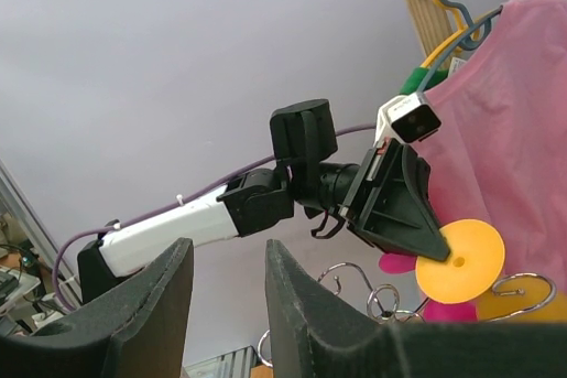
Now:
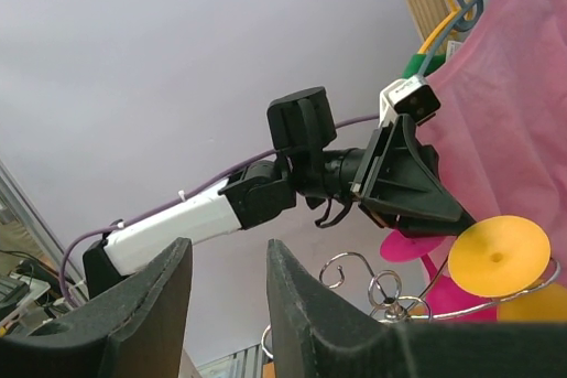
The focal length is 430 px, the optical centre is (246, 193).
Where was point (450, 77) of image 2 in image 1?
[451, 94]
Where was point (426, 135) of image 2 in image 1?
[425, 150]
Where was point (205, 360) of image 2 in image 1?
[192, 361]
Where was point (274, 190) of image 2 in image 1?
[273, 199]
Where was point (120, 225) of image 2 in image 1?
[116, 226]
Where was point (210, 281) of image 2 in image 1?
[202, 283]
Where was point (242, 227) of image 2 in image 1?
[239, 234]
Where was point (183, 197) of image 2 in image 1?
[181, 202]
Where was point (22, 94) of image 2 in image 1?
[21, 86]
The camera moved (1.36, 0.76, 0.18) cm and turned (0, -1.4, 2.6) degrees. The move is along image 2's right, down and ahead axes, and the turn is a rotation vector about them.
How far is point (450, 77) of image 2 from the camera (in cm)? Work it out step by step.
Same point in image 1: (451, 94)
Lens distortion: small
With the camera's turn undone = (451, 94) rotated by (0, 1.4, -2.6) degrees = (459, 83)
Disparity in x = 459 - 450 = 9 px, too small to triangulate
Estimated depth ≈ 52.4 cm
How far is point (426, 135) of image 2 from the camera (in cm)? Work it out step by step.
Same point in image 1: (425, 150)
Lens distortion: small
With the camera's turn undone = (425, 150) rotated by (0, 1.4, -2.6) degrees = (435, 141)
Disparity in x = 435 - 426 = 9 px, too small to triangulate
Estimated depth ≈ 51.8 cm
